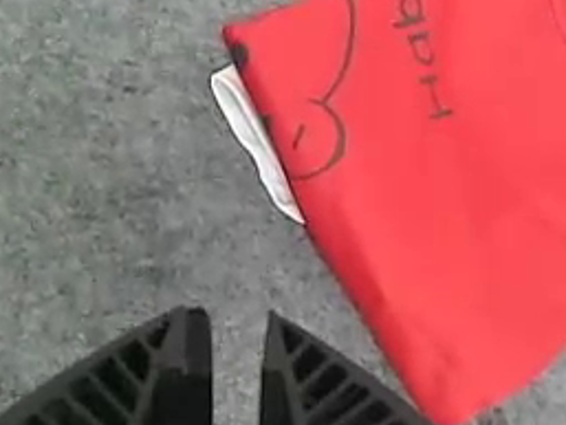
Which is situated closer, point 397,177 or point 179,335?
point 179,335

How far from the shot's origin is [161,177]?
321 mm

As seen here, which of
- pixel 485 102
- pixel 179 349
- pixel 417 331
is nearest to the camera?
pixel 179 349

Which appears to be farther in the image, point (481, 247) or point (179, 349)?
point (481, 247)

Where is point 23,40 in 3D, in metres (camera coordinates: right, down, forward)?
(-0.082, -0.054, 0.312)

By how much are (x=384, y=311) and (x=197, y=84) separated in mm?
100

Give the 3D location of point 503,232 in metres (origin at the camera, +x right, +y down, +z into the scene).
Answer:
(0.074, 0.007, 0.336)

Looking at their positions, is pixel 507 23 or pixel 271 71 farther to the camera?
pixel 507 23

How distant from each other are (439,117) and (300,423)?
0.246 m

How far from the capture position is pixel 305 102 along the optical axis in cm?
32.0

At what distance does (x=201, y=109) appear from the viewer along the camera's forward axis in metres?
0.337

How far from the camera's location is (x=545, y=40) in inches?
14.71

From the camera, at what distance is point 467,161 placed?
341 millimetres

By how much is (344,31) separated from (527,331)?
0.116m

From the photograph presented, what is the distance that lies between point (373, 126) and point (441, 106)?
3.3 cm

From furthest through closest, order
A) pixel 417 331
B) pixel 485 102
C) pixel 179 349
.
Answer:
pixel 485 102 → pixel 417 331 → pixel 179 349

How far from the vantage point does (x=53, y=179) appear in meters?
0.304

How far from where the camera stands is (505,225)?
1.108 feet

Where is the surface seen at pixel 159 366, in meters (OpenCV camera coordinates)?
(-0.015, 0.019, 0.120)

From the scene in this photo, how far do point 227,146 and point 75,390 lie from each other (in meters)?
0.226

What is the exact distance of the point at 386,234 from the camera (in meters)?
0.318

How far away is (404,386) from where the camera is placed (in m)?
0.325

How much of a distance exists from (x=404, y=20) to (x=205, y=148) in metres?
0.086
